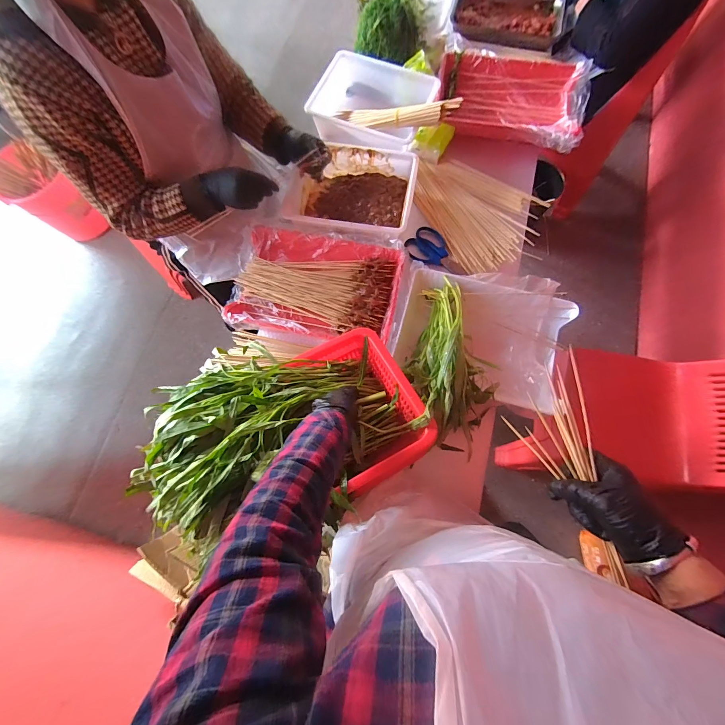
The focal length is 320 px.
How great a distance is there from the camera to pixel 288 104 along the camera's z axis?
1520 mm

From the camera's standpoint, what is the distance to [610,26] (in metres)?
0.877

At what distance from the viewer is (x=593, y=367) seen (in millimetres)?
994

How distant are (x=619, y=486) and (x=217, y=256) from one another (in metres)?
0.942

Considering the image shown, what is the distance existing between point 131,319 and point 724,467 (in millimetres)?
1943

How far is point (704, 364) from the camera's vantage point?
0.830m

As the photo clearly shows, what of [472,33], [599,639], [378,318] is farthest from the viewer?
[472,33]

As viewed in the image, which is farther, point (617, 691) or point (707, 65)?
point (707, 65)

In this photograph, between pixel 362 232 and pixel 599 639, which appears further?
pixel 362 232

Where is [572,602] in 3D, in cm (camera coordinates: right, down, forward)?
(12.0, 13.8, 18.3)

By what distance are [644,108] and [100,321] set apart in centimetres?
272.6

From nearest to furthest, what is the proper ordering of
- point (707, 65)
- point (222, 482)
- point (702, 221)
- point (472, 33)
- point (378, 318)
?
point (222, 482) < point (378, 318) < point (472, 33) < point (702, 221) < point (707, 65)

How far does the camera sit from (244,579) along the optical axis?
0.775 ft

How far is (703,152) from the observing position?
120.1cm

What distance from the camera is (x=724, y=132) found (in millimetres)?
1133

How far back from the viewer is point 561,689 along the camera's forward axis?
143mm

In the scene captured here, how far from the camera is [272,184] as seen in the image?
2.275ft

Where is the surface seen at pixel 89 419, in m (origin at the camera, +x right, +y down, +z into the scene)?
(-1.080, 0.225, 1.267)

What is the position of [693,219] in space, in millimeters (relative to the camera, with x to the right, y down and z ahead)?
(1211, -521, 1169)

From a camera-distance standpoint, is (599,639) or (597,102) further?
(597,102)

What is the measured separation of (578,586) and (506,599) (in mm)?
52

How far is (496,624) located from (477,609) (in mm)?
10

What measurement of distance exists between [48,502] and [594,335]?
218.3 centimetres
